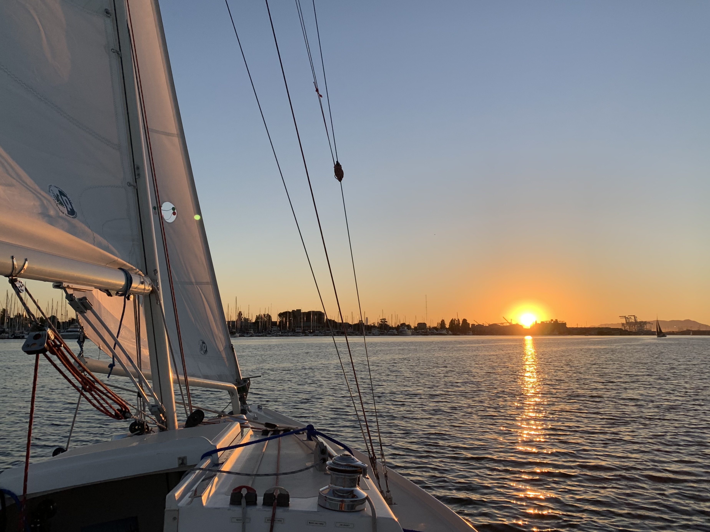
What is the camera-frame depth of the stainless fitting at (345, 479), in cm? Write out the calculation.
Opposite edges: (343, 454), (343, 511)
Physical span across the line of sight ≈ 14.8 cm
Span in pixels = 511 − 454 = 57 px
Focal length ≈ 530 px
Distance = focal length × physical span / span in pixels = 530 × 14.8 / 57 = 137.6 cm
